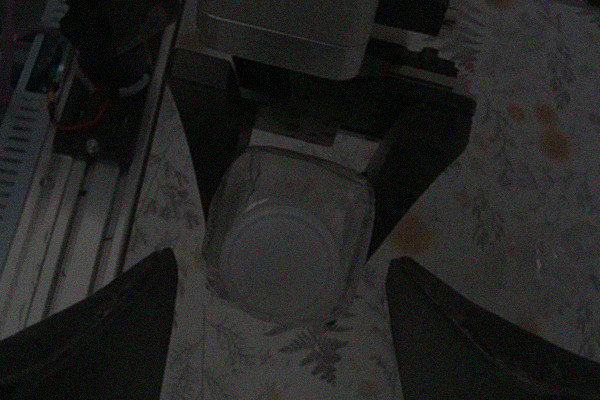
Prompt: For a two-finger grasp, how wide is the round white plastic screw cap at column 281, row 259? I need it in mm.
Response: Approximately 31 millimeters

